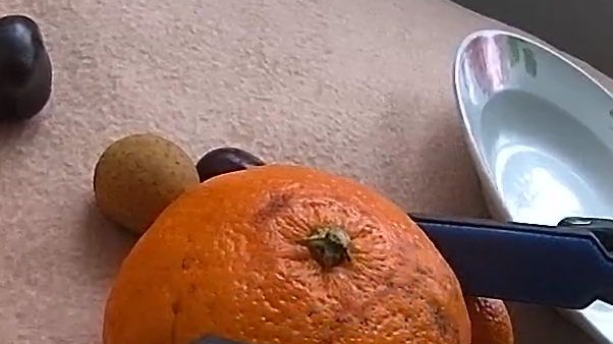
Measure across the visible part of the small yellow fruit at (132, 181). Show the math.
Actual span ≈ 2.4 cm
Endpoints: (100, 210), (176, 144)
Span in pixels = √((176 − 100)² + (210 − 144)²) = 101 px
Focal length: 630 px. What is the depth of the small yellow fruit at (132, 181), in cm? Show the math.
Depth = focal length × actual span / span in pixels = 630 × 2.4 / 101 = 15.0 cm
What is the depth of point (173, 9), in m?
0.214
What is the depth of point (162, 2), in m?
0.213
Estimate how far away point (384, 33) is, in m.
0.278
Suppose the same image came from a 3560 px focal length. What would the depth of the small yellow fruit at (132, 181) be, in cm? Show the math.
Depth = focal length × actual span / span in pixels = 3560 × 2.4 / 101 = 84.6 cm
